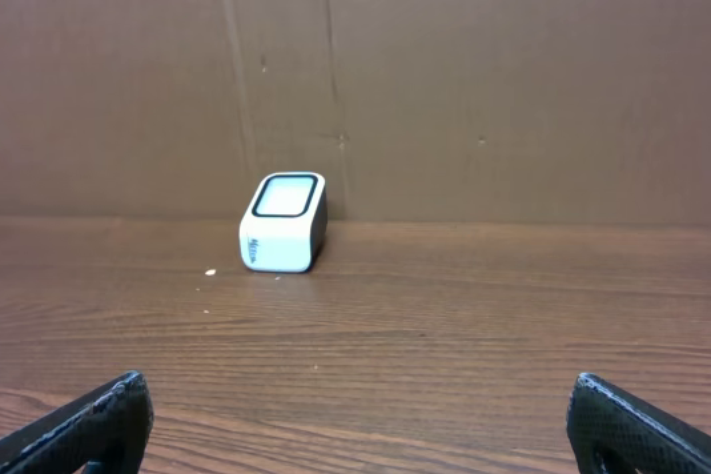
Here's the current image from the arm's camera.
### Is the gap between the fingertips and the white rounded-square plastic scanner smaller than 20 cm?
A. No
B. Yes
A.

